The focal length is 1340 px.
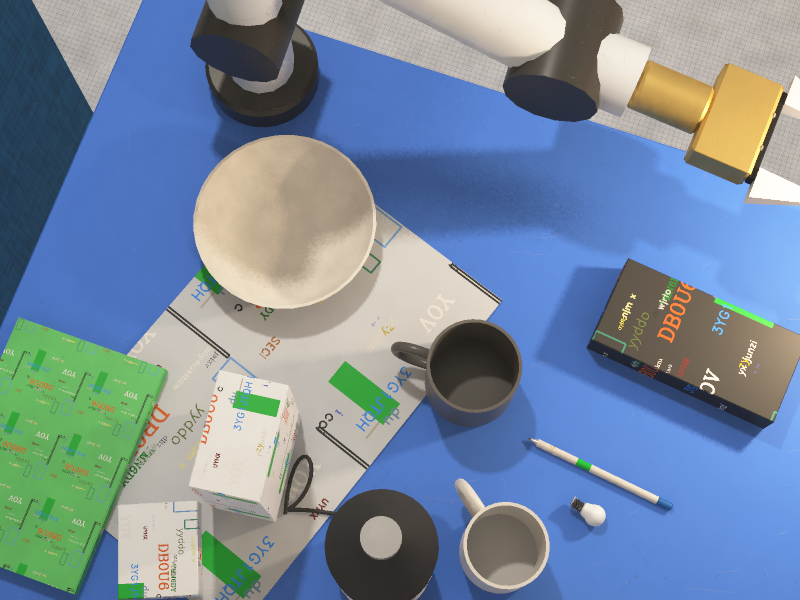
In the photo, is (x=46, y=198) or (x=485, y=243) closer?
(x=485, y=243)

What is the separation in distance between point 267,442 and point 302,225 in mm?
288

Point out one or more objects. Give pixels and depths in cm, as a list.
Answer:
- bottle [381, 546]: 95.5 cm

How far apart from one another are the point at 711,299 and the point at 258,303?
0.43 metres

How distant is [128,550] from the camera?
1.23 m

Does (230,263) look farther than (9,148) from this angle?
No

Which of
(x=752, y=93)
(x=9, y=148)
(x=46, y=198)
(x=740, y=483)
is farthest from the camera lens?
(x=46, y=198)

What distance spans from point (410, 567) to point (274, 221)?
45.7 centimetres

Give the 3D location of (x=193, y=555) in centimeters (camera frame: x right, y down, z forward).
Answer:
(-18.9, 23.4, 122.8)

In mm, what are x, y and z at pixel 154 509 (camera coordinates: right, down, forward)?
(-226, 193, 1238)

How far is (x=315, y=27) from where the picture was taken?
2.42 m

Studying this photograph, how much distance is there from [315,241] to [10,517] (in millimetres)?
390

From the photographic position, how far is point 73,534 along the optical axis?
124.6cm

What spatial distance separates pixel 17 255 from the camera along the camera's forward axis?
183.1 cm

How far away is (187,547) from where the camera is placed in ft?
4.03

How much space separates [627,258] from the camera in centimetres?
133.7

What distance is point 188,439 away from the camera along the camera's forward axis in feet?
4.21

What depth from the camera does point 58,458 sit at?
4.147 ft
